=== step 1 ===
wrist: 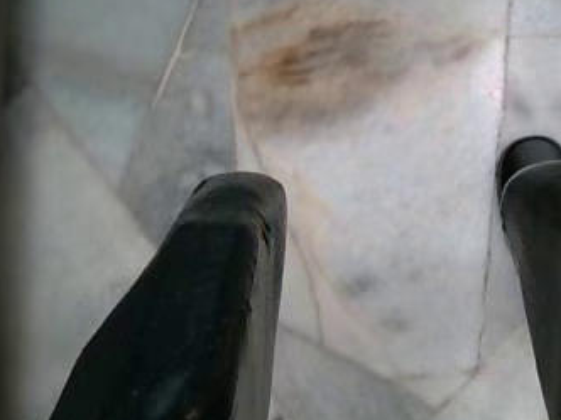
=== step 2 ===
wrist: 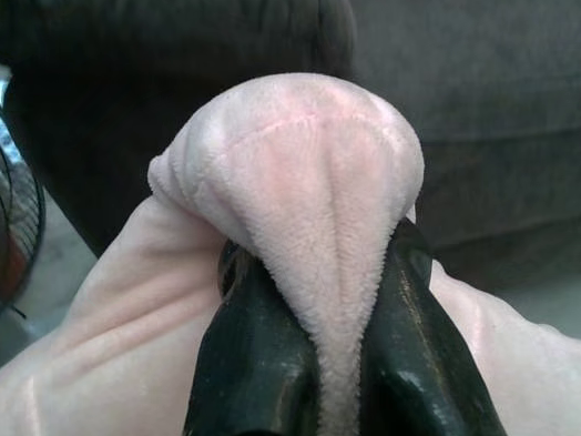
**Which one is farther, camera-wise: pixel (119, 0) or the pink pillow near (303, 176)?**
Pixel (119, 0)

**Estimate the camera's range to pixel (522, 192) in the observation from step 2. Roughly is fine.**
41 cm

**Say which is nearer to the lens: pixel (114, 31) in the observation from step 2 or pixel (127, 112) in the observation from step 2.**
Pixel (114, 31) in the observation from step 2

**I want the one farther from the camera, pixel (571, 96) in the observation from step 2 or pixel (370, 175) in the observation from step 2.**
Pixel (571, 96) in the observation from step 2

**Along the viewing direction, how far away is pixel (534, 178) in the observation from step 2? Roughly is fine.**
40 cm

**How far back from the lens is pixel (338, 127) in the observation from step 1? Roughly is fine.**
65 cm

